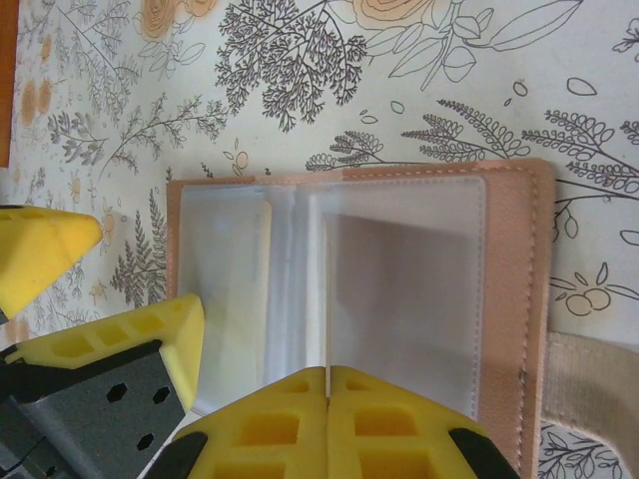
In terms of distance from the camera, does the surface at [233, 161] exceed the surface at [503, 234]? yes
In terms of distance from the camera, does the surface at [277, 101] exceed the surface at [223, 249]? no
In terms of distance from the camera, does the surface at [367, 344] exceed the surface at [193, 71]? no
